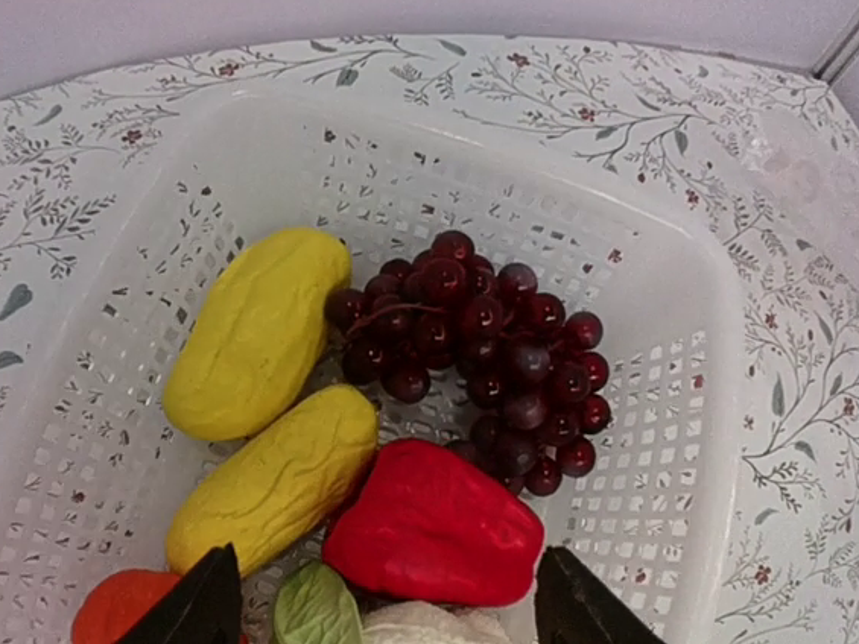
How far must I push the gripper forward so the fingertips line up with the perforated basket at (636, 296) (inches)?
5.9in
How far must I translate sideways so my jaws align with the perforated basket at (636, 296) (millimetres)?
119mm right
